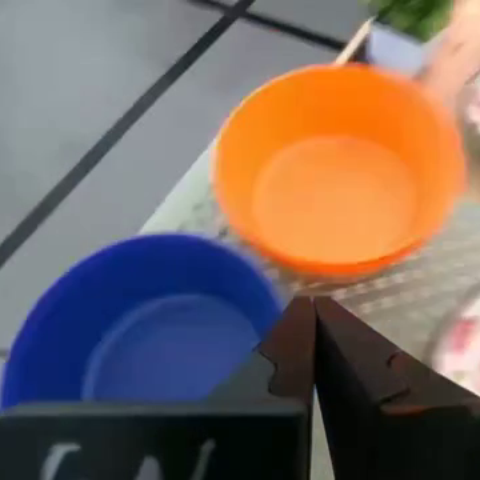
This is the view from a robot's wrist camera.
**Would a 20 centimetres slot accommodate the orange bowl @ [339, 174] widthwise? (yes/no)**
yes

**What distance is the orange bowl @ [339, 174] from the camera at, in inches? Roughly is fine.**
Roughly 10 inches.

